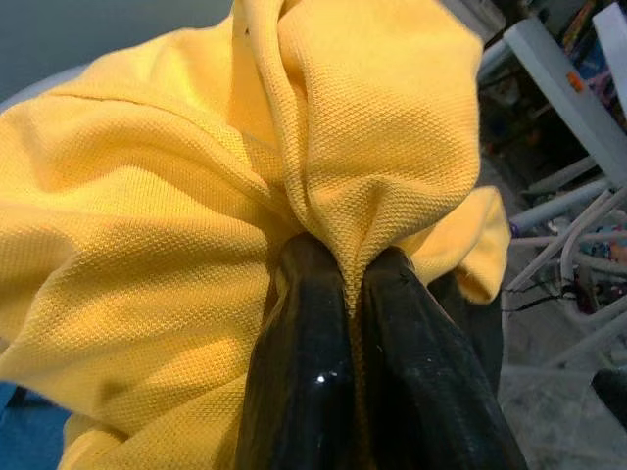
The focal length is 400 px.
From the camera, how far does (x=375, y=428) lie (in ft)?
0.22

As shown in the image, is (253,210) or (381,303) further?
(253,210)

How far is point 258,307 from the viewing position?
0.10 metres

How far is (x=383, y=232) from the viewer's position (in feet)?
0.26

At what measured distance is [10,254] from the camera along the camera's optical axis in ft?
0.26

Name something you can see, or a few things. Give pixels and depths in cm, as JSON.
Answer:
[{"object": "yellow shirt", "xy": [195, 246], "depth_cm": 8.9}]

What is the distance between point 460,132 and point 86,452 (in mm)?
109

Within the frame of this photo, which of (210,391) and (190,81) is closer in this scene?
(210,391)

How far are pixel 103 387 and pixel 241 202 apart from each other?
0.171 ft

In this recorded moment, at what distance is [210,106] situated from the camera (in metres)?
0.11

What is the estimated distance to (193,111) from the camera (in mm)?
102

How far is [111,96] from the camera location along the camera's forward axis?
0.10 metres

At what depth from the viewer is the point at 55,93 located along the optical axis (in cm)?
10.7

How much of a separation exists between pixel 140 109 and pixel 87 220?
0.03 meters

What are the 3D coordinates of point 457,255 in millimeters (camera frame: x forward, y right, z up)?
(134, 48, -5)

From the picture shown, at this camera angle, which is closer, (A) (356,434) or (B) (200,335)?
(A) (356,434)

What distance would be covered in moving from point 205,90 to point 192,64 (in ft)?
0.04

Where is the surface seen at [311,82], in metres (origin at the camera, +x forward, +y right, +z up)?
(0.084, -0.001, 0.034)
